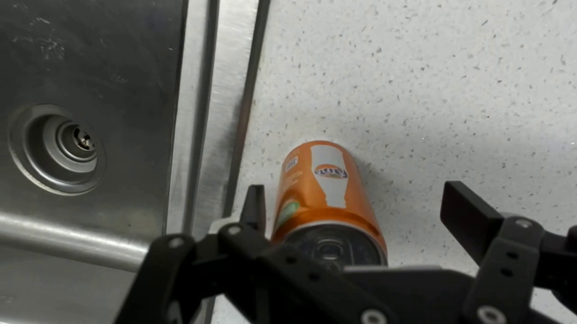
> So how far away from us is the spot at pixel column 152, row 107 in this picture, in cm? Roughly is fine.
35
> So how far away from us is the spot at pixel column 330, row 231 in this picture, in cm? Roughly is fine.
15
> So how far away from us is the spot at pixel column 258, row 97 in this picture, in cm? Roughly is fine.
22
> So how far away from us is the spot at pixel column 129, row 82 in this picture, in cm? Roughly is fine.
34
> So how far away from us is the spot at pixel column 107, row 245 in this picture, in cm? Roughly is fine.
38
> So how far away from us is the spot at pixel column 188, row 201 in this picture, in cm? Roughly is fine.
25
